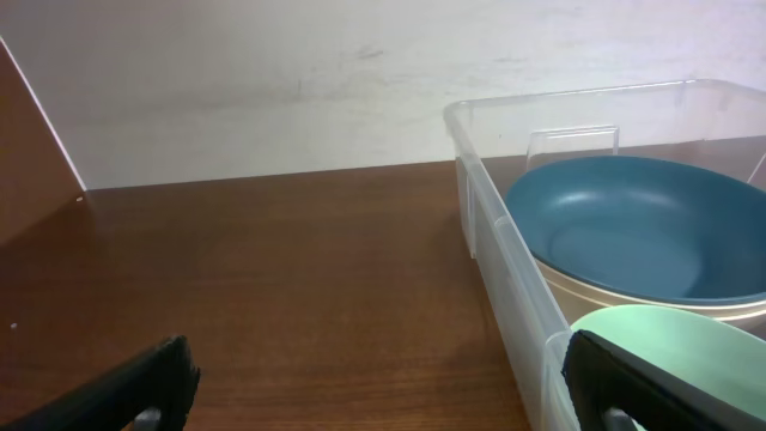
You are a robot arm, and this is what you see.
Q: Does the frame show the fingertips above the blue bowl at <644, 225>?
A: no
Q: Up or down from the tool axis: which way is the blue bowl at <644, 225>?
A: down
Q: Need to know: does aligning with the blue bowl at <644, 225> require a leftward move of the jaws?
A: no
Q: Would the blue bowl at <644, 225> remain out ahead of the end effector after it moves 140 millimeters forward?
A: yes
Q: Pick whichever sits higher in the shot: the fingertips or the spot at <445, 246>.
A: the spot at <445, 246>
